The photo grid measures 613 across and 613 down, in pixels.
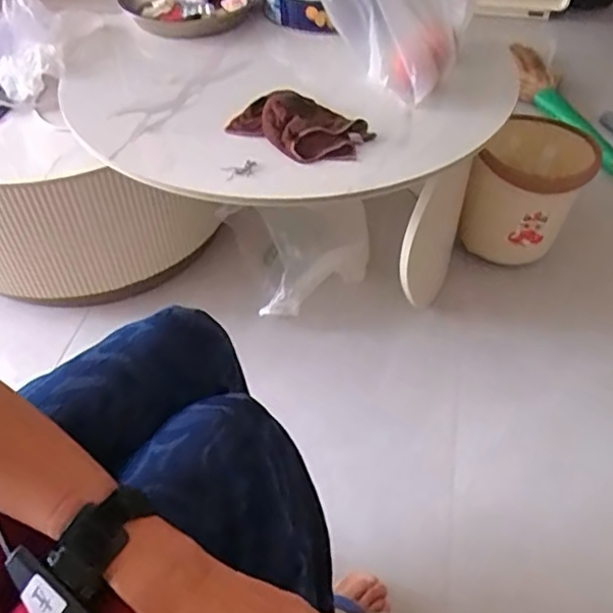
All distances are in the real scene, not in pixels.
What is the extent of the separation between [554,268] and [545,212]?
0.810 ft

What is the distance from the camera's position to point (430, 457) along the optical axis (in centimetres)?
112.3

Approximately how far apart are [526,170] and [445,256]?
0.775ft

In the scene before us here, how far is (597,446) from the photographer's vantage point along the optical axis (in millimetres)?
1117

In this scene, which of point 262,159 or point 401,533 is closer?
point 262,159

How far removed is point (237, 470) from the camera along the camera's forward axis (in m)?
0.493

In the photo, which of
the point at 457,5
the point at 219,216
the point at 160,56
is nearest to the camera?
the point at 457,5

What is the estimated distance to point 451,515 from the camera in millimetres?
1063

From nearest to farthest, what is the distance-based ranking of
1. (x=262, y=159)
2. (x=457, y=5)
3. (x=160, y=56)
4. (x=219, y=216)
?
(x=262, y=159) → (x=457, y=5) → (x=160, y=56) → (x=219, y=216)

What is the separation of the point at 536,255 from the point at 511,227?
9.9 centimetres

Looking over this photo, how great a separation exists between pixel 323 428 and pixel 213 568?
76.3 cm

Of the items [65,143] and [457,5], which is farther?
[65,143]

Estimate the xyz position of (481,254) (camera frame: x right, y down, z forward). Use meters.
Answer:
(0.374, -0.112, 1.330)

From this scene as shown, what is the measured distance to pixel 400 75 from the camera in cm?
96.8

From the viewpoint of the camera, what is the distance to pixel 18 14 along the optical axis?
3.636 feet

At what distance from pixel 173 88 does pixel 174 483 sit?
782mm

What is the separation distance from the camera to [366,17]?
962 mm

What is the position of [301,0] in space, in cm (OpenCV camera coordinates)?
(-0.8, -55.7, 113.0)

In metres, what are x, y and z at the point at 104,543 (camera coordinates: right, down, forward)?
(-0.126, 0.148, 0.388)

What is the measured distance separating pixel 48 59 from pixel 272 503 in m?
0.927

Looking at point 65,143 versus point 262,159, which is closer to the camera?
point 262,159

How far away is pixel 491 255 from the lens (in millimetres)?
1315

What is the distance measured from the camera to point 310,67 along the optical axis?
48.54 inches
